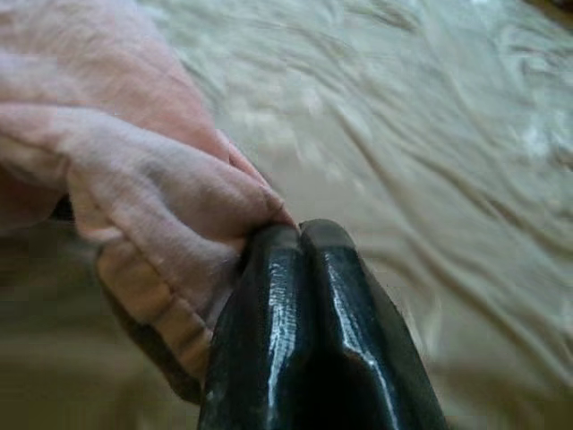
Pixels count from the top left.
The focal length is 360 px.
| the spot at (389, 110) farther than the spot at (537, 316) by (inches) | 4 |
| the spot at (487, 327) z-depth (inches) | 10 |
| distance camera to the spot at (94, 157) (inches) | 3 |
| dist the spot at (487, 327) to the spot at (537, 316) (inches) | 2 |
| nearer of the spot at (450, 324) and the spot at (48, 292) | spot at (48, 292) |
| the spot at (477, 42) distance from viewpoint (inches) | 22 |
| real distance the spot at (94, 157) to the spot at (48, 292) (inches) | 6 |
